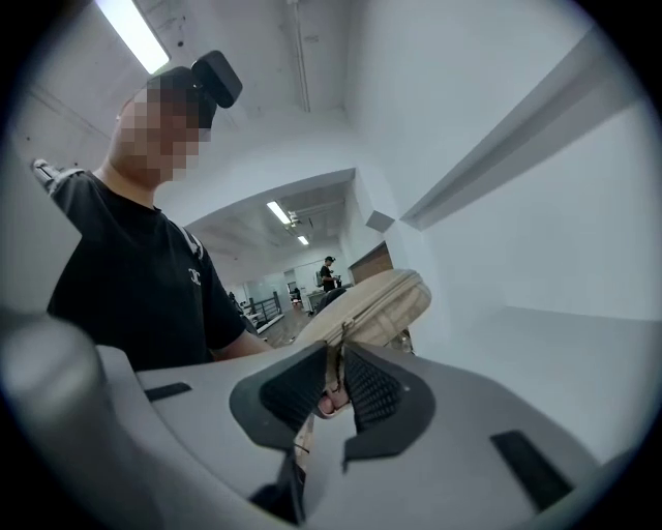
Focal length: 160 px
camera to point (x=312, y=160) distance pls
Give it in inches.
57.3
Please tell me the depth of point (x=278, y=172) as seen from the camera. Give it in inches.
57.5
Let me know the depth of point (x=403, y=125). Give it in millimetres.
755
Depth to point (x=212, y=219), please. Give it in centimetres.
163.3
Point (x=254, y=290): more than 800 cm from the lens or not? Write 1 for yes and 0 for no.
0
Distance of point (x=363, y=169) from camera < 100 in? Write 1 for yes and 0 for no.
1
